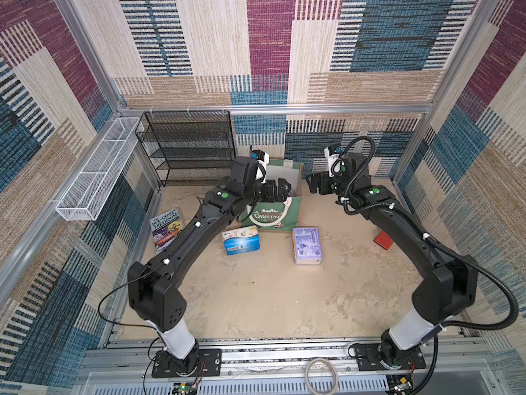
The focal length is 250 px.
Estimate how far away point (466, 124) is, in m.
0.821
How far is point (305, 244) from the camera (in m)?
0.933
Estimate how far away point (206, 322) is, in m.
0.830
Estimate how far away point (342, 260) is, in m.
0.965
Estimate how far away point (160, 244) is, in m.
0.992
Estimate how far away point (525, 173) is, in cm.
63.2
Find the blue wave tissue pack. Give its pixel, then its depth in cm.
(243, 240), 92.2 cm
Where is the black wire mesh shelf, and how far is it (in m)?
(179, 144), 1.110 m
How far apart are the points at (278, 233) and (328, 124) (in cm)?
49.8
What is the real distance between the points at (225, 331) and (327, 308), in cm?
34.8
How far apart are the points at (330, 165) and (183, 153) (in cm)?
71.1
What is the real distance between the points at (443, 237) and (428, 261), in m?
0.599
